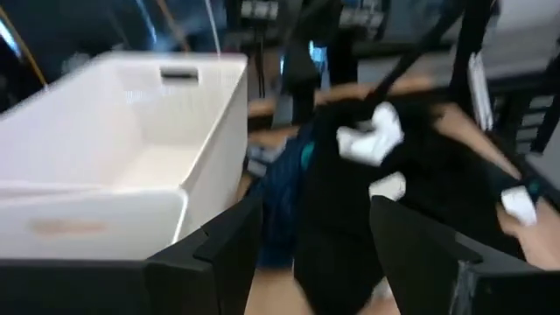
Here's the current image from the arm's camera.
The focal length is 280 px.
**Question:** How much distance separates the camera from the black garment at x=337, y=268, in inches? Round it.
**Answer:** 15

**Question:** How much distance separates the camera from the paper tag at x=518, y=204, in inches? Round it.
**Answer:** 17

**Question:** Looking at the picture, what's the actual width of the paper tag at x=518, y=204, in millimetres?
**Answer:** 40

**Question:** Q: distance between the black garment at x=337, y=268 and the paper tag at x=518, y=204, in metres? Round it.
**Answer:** 0.32

